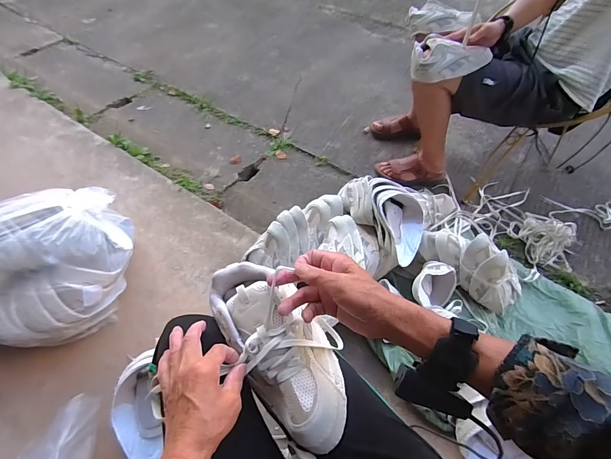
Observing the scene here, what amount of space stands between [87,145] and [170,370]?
118.6cm

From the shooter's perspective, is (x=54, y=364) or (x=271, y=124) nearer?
(x=54, y=364)

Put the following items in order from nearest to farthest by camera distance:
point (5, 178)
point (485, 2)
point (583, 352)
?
point (583, 352), point (5, 178), point (485, 2)

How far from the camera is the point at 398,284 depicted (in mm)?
898

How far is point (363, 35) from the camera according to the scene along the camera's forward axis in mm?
1677

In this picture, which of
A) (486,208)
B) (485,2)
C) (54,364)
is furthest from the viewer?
(485,2)

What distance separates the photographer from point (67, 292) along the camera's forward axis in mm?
718

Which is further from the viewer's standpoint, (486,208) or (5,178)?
(5,178)

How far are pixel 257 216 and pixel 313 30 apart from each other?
1.21m

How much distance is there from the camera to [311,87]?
145.2 cm

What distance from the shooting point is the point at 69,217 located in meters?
0.76

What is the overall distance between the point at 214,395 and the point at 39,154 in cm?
131.9

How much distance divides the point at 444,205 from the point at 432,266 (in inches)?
9.88

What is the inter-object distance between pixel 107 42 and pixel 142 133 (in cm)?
84.3

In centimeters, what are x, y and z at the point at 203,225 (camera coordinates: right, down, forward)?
(-30.8, -1.2, 100.4)

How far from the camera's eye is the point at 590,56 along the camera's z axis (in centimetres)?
75.4

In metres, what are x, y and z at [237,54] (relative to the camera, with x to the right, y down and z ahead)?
(-0.334, -0.857, 1.623)

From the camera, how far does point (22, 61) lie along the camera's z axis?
5.268 ft

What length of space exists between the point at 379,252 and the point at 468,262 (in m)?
0.21

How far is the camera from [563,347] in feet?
0.92

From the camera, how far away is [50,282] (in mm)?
715

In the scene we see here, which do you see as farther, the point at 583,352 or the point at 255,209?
the point at 255,209

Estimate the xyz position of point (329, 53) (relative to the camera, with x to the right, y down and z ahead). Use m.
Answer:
(0.119, -0.866, 1.630)
